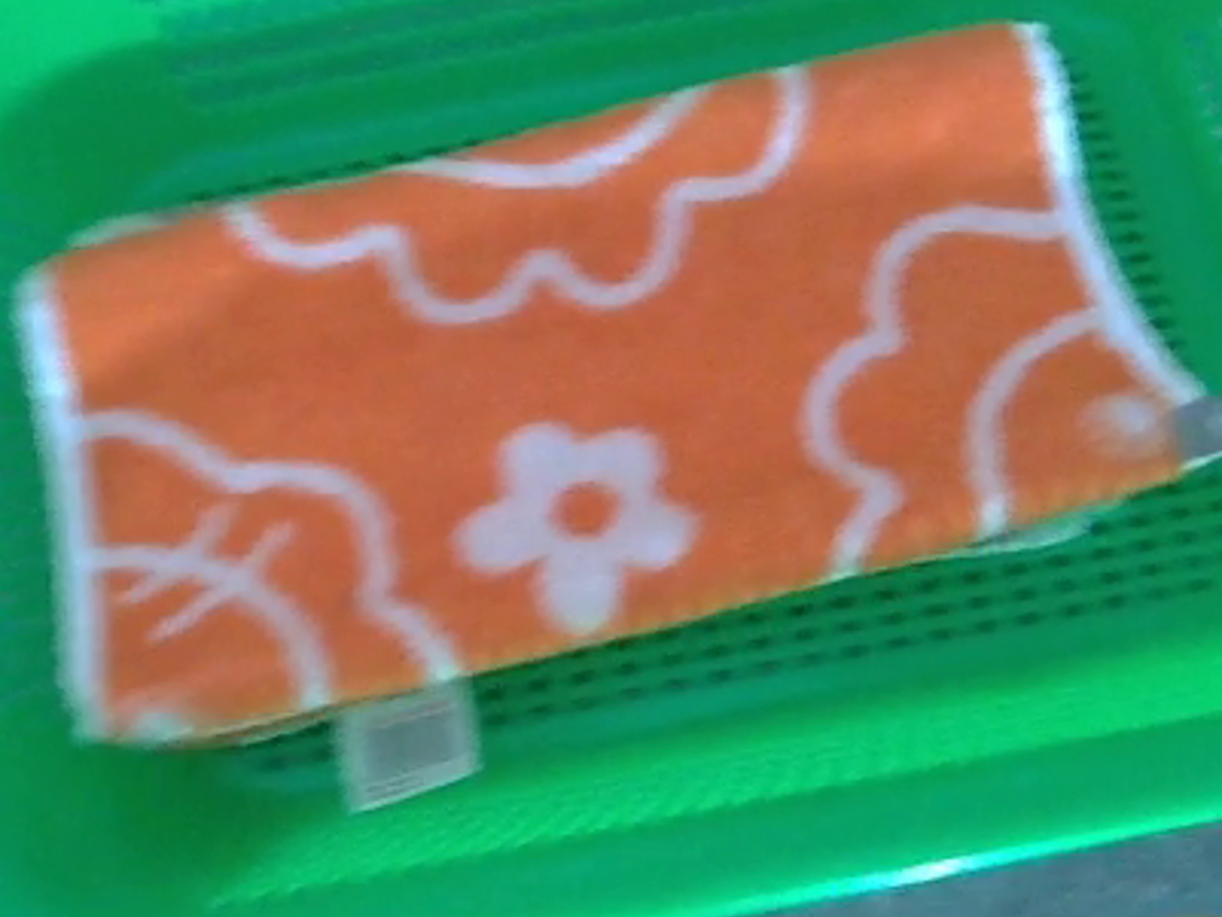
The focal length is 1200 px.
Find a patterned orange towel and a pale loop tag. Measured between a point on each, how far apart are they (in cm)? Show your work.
Patterned orange towel: at (665, 361), depth ≈ 27.6 cm
Pale loop tag: at (409, 747), depth ≈ 26.7 cm
Difference across the image ≈ 10.5 cm
Depth difference = 27.6 - 26.7 = 0.9 cm
Distance = sqrt(difference across the image^2 + depth difference^2) = sqrt(10.5^2 + 0.9^2) = 10.5 cm
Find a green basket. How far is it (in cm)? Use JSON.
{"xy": [89, 16], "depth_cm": 30.2}
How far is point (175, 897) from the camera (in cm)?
23.9
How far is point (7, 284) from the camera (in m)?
0.29
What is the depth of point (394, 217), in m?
0.28
